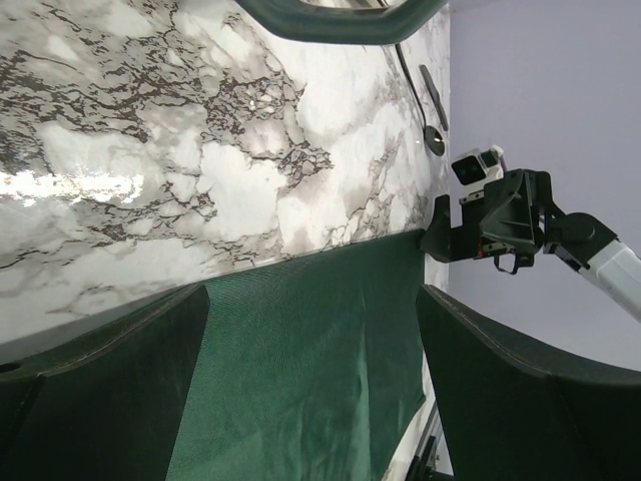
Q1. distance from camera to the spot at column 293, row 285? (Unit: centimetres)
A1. 22.3 centimeters

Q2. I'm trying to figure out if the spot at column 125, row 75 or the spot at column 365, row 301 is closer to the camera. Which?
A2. the spot at column 125, row 75

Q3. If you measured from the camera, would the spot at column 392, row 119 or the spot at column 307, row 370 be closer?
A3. the spot at column 307, row 370

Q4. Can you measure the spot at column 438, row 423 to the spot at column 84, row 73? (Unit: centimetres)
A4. 75.7 centimeters

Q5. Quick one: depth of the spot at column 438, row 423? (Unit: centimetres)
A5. 70.8 centimeters

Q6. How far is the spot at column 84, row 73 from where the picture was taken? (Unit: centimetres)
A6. 11.1 centimeters

